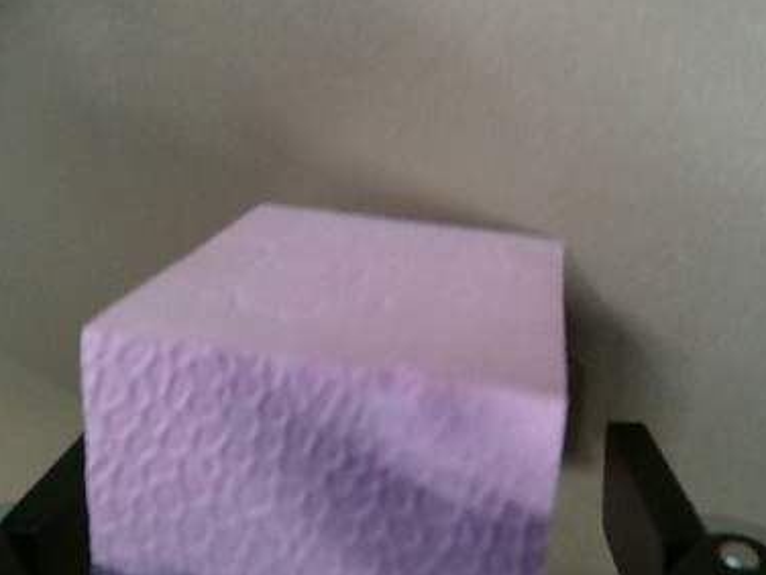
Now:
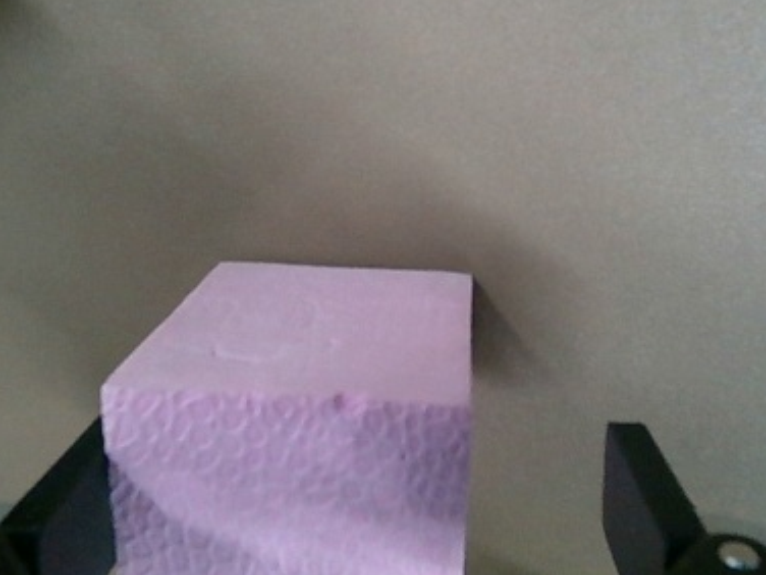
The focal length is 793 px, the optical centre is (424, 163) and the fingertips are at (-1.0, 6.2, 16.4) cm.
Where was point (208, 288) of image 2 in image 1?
[240, 231]
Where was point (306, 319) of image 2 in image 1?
[355, 273]
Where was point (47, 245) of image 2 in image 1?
[61, 219]
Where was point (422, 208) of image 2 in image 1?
[502, 163]
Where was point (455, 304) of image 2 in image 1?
[542, 271]
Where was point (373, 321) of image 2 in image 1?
[439, 282]
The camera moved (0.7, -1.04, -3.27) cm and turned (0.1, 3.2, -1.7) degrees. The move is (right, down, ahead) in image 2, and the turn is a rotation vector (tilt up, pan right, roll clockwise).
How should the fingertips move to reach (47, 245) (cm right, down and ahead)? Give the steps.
Same point in image 1: (61, 219)
Lens distortion: small
Without the rotation = (61, 219) rotated by (-0.1, -3.2, 1.7) degrees = (4, 210)
Parallax in x = 4 - 47 = -43 px
Pixels from centre = 4 - 424 = -420 px
Depth = (focal length * move right - pixels from centre * move ahead) / parallax = (793 * 0.7 - (-420) * (-3.27)) / (-43) = (555.1 - 1373.4) / (-43) = -818.3 / (-43) = 19.0 cm
Right of the camera = (x - centre x) * depth / focal length = (47 - 424) * 19.0 / 793 = -9.0 cm
Down from the camera = (y - centre y) * depth / focal length = (245 - 163) * 19.0 / 793 = 2.0 cm
From the fingertips = (right, down, depth) - fingertips = (-9.0, 2.0, 19.0) - (-1.0, 6.2, 16.4) = (-8.0, -4.2, 2.6) cm
Would the fingertips close on that exact spot? no
